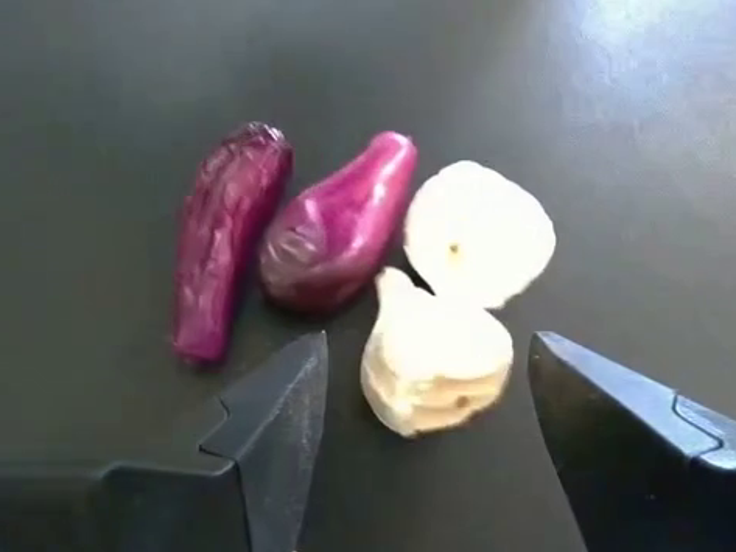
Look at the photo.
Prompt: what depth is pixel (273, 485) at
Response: around 2.8 inches

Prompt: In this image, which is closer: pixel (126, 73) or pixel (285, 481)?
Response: pixel (285, 481)

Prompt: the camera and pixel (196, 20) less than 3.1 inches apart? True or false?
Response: false

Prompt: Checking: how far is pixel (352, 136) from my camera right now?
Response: around 6.8 inches

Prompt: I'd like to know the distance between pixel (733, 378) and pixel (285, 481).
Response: around 5.8 inches

